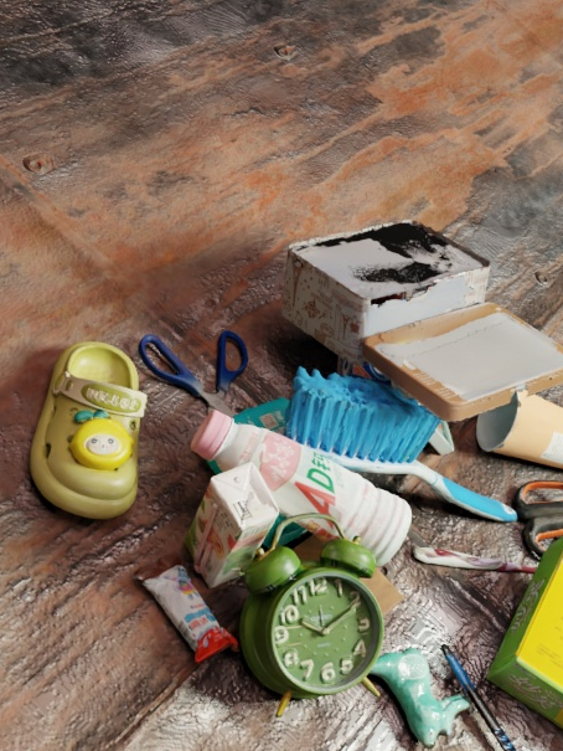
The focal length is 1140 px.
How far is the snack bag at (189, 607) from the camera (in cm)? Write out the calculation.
Edges: (162, 572), (217, 653)
True size across the view ~ 8.1 cm
Size in pixels = sqrt((217 - 162)**2 + (653 - 572)**2) = 98 px
Depth = focal length * true size / size in pixels = 1140 * 8.1 / 98 = 94.2 cm
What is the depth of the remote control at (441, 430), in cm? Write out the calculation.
Edges: (393, 384), (439, 455)
True size across the view ~ 8.6 cm
Size in pixels = sqrt((439 - 393)**2 + (455 - 384)**2) = 85 px
Depth = focal length * true size / size in pixels = 1140 * 8.6 / 85 = 115.3 cm
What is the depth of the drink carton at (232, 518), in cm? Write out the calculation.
Edges: (259, 471), (196, 572)
True size across the view ~ 9.9 cm
Size in pixels = sqrt((259 - 196)**2 + (572 - 471)**2) = 119 px
Depth = focal length * true size / size in pixels = 1140 * 9.9 / 119 = 94.8 cm
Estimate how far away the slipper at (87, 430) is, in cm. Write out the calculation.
Edges: (99, 342), (80, 517)
True size across the view ~ 15.2 cm
Size in pixels = sqrt((99 - 80)**2 + (517 - 342)**2) = 176 px
Depth = focal length * true size / size in pixels = 1140 * 15.2 / 176 = 98.5 cm
